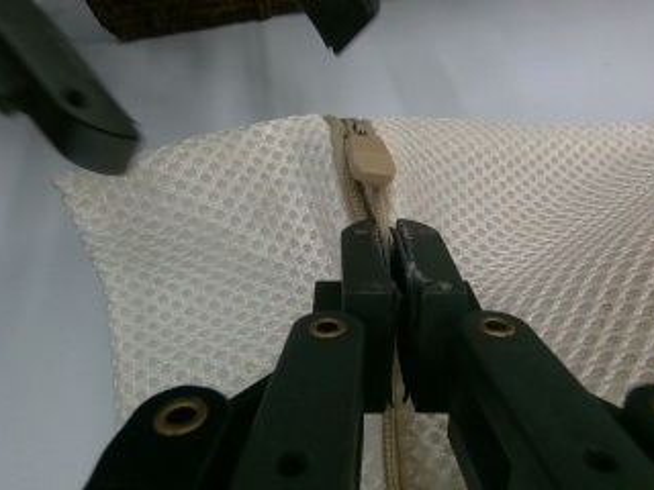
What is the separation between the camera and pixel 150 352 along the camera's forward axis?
11.9cm

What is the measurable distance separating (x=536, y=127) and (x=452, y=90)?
0.180 feet

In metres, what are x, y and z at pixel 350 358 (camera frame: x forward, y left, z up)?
(0.061, -0.003, -0.015)

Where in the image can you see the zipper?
(368, 205)

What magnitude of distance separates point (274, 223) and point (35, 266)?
4.90 inches

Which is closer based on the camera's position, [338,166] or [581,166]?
[338,166]

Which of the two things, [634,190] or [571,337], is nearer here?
[571,337]

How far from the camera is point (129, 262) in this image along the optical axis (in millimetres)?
117

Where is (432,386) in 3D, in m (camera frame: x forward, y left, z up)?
(0.072, -0.017, -0.023)

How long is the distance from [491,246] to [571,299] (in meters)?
0.031

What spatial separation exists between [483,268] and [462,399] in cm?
7.0

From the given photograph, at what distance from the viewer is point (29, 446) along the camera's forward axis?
0.483 feet

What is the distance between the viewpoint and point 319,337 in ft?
0.212

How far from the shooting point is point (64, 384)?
0.513 ft

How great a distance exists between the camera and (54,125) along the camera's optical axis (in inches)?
3.50

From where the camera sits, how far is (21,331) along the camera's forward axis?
169 mm

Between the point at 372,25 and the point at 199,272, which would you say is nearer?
the point at 199,272

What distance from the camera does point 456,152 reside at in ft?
0.434
